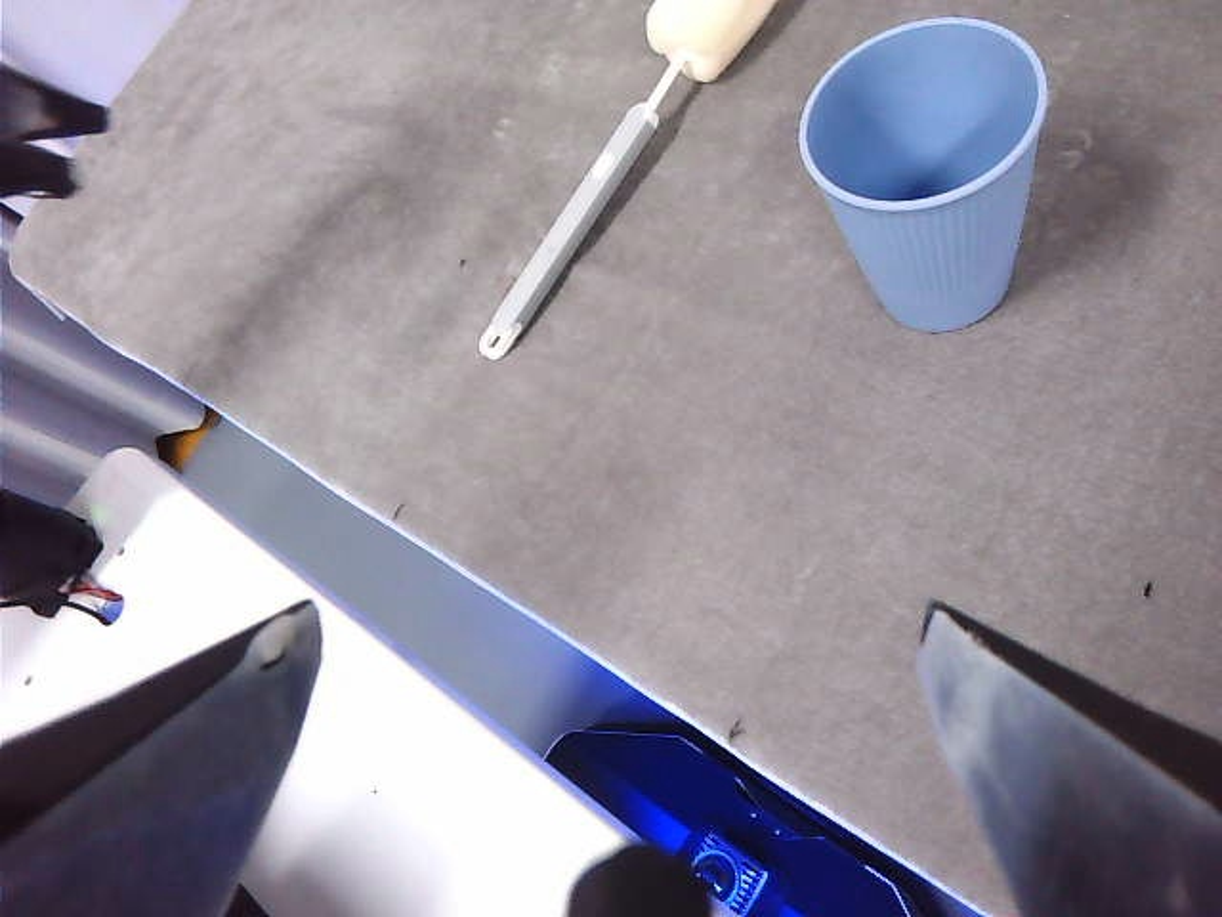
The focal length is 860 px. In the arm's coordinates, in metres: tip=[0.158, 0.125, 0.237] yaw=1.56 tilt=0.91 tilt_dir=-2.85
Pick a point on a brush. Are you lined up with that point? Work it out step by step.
Brush: pixel (583, 201)
Going straight down, the gripper lands at: (840, 796)
Offset right in the picture ≈ -0.108 m
Offset up in the picture ≈ 0.319 m
Picture right, in the arm's axes = (cos(yaw), sin(yaw)) = (cos(1.56), sin(1.56)) = (0.011, 1.000)
Picture up, in the arm's axes = (-sin(yaw), cos(yaw)) = (-1.000, 0.011)
Move = offset right × picture right + offset up × picture up = -0.108 × (0.011, 1.000) + 0.319 × (-1.000, 0.011) = (-0.320, -0.104) m
Target = tip + move = (0.158, 0.125) + (-0.320, -0.104) = (-0.162, 0.021) m
Length of the move = √((-0.320)² + (-0.104)²) = 0.336 m
Lined up (within 0.02 m)? 0.336 ≥ 0.02, so no
